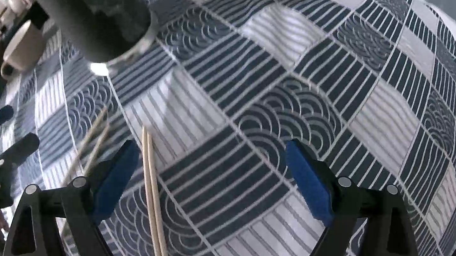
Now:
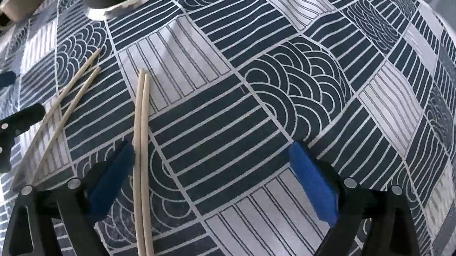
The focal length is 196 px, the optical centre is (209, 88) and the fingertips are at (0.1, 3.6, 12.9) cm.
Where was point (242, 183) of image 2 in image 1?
[243, 218]
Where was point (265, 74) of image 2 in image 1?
[257, 122]
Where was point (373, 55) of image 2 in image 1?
[365, 77]
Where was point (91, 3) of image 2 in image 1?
[92, 59]
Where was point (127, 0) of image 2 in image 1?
[124, 53]
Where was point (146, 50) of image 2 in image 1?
[149, 106]
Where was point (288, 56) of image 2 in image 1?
[278, 100]
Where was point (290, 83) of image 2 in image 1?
[281, 127]
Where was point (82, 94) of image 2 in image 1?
[98, 149]
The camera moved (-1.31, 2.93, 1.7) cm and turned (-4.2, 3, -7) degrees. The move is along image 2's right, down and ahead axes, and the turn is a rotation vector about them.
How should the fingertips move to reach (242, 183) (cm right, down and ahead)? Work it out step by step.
Match in image 1: (243, 218)
Lens distortion: large, but it has little effect on this depth
Without the rotation = (243, 218) rotated by (4.2, -3, 7) degrees = (217, 200)
Shift in x = 217 - 242 = -25 px
Pixels from centre = 217 - 209 = 8 px
Depth = (focal length × move right - pixels from centre × move ahead) / shift = (196 × (-1.31) - 8 × 1.7) / (-25) = (-256.76 - 13.6) / (-25) = -270.36 / (-25) = 10.8 cm
Right of the camera ≈ 2.0 cm
Down from the camera ≈ 5.7 cm
From the fingertips = (right, down, depth) - fingertips = (2.0, 5.7, 10.8) - (0.1, 3.6, 12.9) = (1.9, 2.1, -2.1) cm
If I closed now, would that point be between the fingertips? maybe
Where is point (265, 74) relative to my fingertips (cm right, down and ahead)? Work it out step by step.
Match in image 1: (257, 122)
Lens distortion: small
Without the rotation = (257, 122) rotated by (4.2, -3, 7) degrees = (242, 112)
Shift in y = 112 - 74 = 38 px
Pixels from centre = 112 - 88 = 24 px
Depth = (focal length × move down - pixels from centre × move ahead) / shift = (196 × 2.93 - 24 × 1.7) / 38 = (574.28 - 40.8) / 38 = 533.48 / 38 = 14.0 cm
Right of the camera = (x - centre x) × depth / focal length = (265 - 209) × 14.0 / 196 = 4.0 cm
Down from the camera = (y - centre y) × depth / focal length = (74 - 88) × 14.0 / 196 = -1.0 cm
From the fingertips = (right, down, depth) - fingertips = (4.0, -1.0, 14.0) - (0.1, 3.6, 12.9) = (3.9, -4.6, 1.1) cm
If I closed now, would that point be between the fingertips? no
